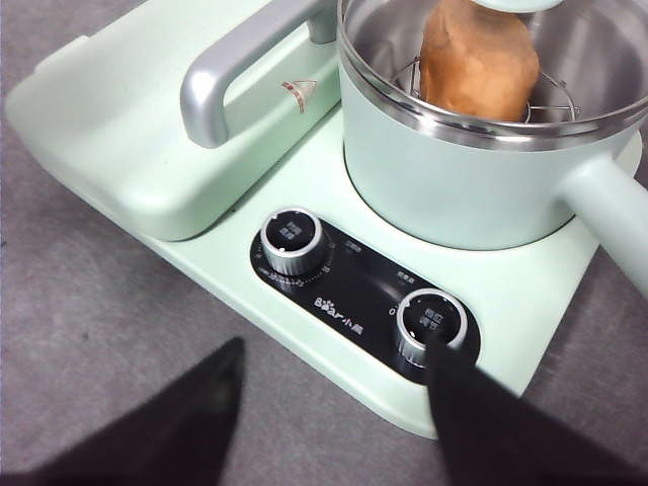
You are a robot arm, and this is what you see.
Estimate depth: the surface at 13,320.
The depth is 12.0 in.
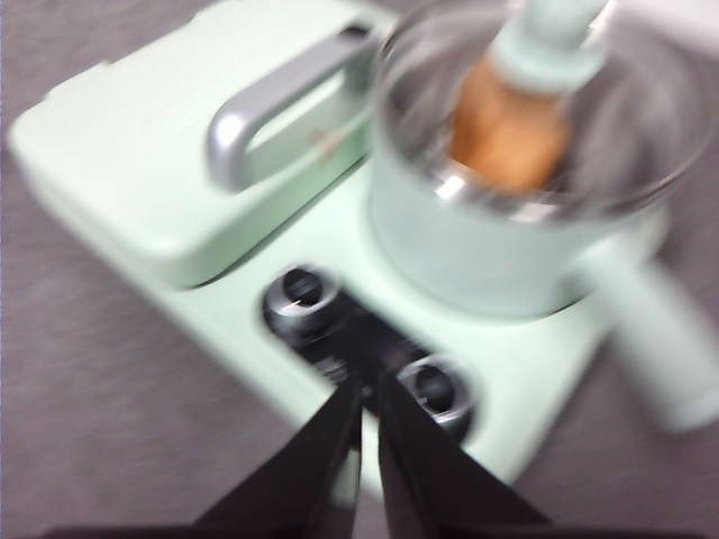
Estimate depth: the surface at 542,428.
The depth is 9.6 in.
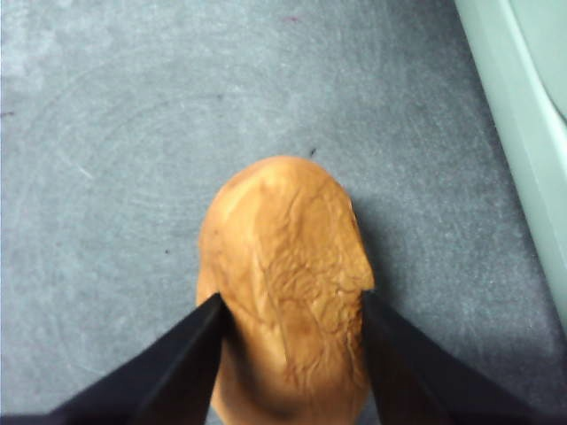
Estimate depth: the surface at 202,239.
The depth is 4.9 in.
